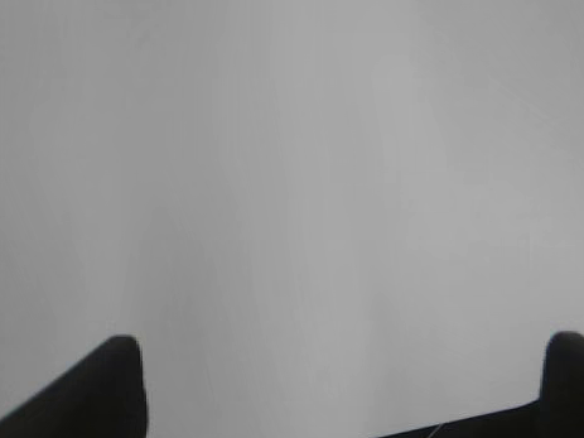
the spot at pixel column 91, row 35 z distance from camera = 14.5 inches
the spot at pixel column 0, row 211 distance to camera = 14.1 inches
estimated depth of the spot at pixel column 338, row 313 = 12.9 inches
the spot at pixel column 498, row 283 z-depth = 12.6 inches
the spot at pixel column 245, row 11 camera depth = 14.2 inches
lens-to-spot at pixel column 543, row 130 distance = 13.0 inches
the spot at pixel column 91, row 35 / the spot at pixel column 338, row 313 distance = 8.5 inches
